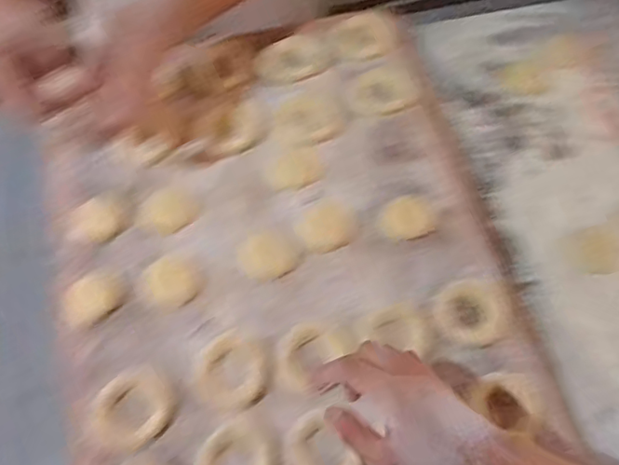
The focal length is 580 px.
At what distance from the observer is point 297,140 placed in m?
0.633

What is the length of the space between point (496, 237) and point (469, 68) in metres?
0.233

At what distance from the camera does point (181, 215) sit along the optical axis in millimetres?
604

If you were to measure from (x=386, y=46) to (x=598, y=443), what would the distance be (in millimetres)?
467

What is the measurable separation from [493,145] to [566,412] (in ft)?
1.014

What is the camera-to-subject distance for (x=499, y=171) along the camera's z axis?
2.164ft

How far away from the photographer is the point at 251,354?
1.795ft

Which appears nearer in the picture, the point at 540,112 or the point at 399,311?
the point at 399,311

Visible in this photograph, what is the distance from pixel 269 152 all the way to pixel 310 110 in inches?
2.68

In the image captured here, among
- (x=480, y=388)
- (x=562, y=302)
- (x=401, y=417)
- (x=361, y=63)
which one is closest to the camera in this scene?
(x=401, y=417)

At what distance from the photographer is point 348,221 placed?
0.592 m

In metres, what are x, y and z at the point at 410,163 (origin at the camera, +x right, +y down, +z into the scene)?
(0.108, -0.074, 0.614)

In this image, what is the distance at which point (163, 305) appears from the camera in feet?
1.865

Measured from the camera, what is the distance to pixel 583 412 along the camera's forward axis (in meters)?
0.545

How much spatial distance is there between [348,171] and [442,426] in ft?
0.969

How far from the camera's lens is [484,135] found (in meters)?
0.692

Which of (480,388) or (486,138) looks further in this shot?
(486,138)

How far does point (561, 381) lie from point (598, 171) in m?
0.248

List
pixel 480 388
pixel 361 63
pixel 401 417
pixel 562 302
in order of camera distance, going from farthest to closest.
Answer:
pixel 361 63 > pixel 562 302 > pixel 480 388 > pixel 401 417

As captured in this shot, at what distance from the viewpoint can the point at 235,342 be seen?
0.554m

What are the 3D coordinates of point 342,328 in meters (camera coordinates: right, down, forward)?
(0.031, 0.090, 0.543)

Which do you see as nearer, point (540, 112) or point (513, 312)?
point (513, 312)

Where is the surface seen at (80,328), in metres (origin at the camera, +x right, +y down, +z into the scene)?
(-0.214, 0.090, 0.540)
